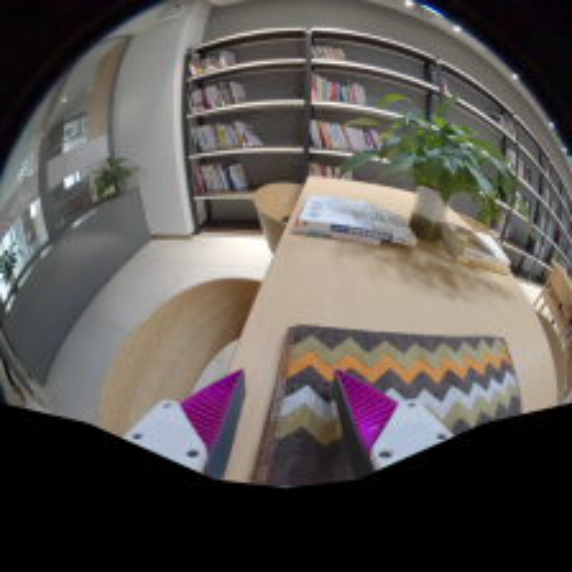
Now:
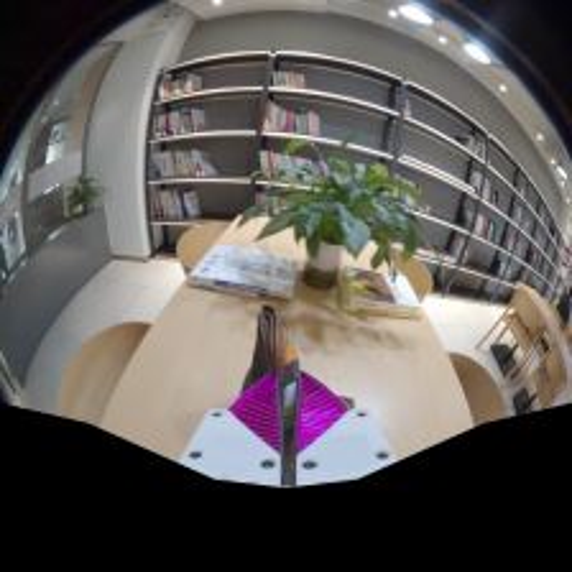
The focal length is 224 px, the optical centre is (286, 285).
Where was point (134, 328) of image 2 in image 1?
[224, 286]
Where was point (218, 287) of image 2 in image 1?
[334, 233]
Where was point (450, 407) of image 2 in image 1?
[544, 351]
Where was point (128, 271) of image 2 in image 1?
[171, 250]
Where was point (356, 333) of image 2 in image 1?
[476, 282]
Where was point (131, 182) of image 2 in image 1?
[169, 158]
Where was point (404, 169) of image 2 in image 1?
hidden
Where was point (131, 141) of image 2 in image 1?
[166, 117]
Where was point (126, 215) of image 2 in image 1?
[165, 192]
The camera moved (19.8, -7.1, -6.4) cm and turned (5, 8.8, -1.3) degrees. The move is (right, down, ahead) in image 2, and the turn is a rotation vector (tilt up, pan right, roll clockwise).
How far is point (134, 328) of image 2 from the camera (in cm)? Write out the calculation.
Same point in image 1: (224, 286)
Lens distortion: too large to triangulate
Depth by eye ≈ 44.1 cm
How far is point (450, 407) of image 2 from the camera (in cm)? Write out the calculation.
Same point in image 1: (544, 351)
Lens distortion: too large to triangulate
Depth by eye ≈ 29.8 cm
